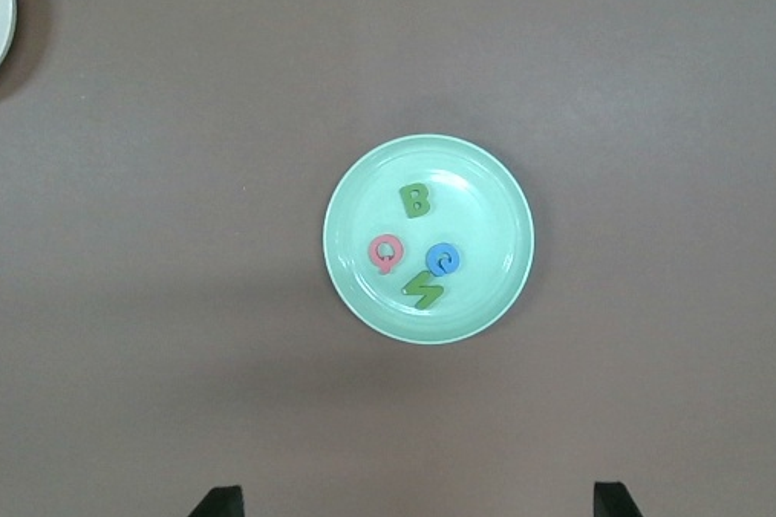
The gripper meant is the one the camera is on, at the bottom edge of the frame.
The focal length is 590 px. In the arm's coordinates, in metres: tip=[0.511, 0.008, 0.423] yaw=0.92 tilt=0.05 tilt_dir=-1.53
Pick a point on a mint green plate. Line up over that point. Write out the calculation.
Mint green plate: at (426, 191)
Where the gripper would land: (460, 275)
Offset right in the picture ≈ -0.032 m
Offset up in the picture ≈ 0.081 m
Picture right, in the arm's axes = (cos(yaw), sin(yaw)) = (cos(0.92), sin(0.92)) = (0.606, 0.796)
Picture up, in the arm's axes = (-sin(yaw), cos(yaw)) = (-0.796, 0.606)
Move = offset right * picture right + offset up * picture up = -0.032 * (0.606, 0.796) + 0.081 * (-0.796, 0.606) = (-0.084, 0.024) m
New position = tip + move = (0.511, 0.008) + (-0.084, 0.024) = (0.427, 0.032) m
Length of the move = sqrt((-0.084)^2 + 0.024^2) = 0.087 m
Lined up already (within 0.02 m)? 0.087 >= 0.02, so no
